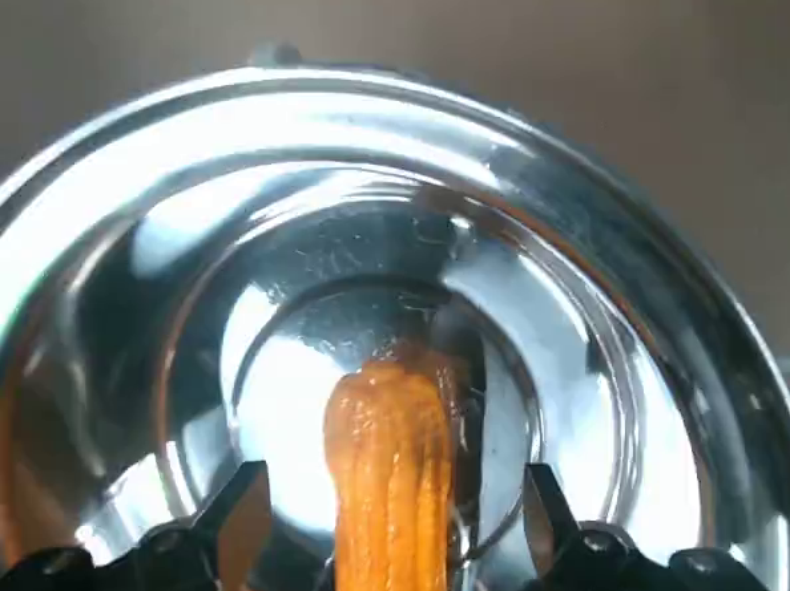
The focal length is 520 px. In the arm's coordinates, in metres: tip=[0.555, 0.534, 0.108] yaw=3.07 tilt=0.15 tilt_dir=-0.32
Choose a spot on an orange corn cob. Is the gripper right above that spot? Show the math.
Orange corn cob: pixel (394, 452)
Going straight down, the gripper lands at: (408, 455)
Error right in the picture ≈ -0.004 m
Error up in the picture ≈ 0.002 m
Picture right, in the arm's axes = (cos(yaw), sin(yaw)) = (cos(3.07), sin(3.07)) = (-0.997, 0.072)
Picture up, in the arm's axes = (-sin(yaw), cos(yaw)) = (-0.072, -0.997)
Move = error right × picture right + error up × picture up = -0.004 × (-0.997, 0.072) + 0.002 × (-0.072, -0.997) = (0.004, -0.002) m
Target = tip + move = (0.555, 0.534) + (0.004, -0.002) = (0.559, 0.532) m
Distance to move = √(0.004² + (-0.002)²) = 0.004 m
Lined up (within 0.02 m)? 0.004 < 0.02, so yes
